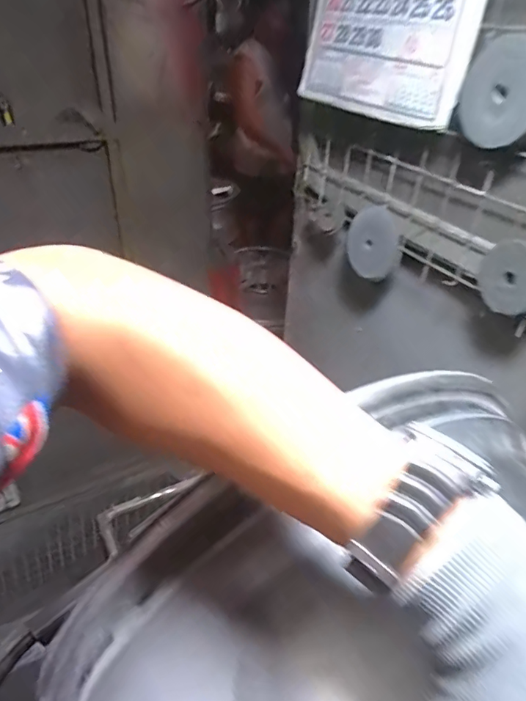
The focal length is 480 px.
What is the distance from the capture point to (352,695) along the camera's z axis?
0.24m

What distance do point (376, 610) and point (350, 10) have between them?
721mm

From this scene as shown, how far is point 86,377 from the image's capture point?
215mm

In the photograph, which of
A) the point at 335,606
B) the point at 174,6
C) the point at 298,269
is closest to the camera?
the point at 335,606

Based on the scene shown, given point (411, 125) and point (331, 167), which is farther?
point (331, 167)

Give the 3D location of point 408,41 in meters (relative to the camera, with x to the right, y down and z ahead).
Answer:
(0.175, -0.368, 0.589)

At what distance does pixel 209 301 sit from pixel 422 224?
0.53 meters

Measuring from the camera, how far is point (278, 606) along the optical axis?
0.900ft

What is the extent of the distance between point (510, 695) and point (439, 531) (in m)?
0.06

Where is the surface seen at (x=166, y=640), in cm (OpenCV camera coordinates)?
(-5.9, 17.9, 28.5)

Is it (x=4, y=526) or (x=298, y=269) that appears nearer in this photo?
(x=298, y=269)

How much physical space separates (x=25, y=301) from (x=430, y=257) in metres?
0.59

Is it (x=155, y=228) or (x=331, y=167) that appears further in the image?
(x=155, y=228)

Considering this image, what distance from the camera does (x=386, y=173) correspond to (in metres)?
0.72

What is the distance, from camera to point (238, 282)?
1.74 meters

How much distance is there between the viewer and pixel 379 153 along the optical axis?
716 mm

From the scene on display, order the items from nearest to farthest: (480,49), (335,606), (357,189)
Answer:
(335,606), (480,49), (357,189)

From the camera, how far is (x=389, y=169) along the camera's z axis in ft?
2.31

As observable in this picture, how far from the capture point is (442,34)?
559 mm

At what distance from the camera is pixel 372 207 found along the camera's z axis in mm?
741

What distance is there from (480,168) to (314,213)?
332 millimetres

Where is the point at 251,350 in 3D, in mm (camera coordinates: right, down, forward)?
(-5, 0, 230)

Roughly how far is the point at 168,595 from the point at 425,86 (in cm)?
60.6
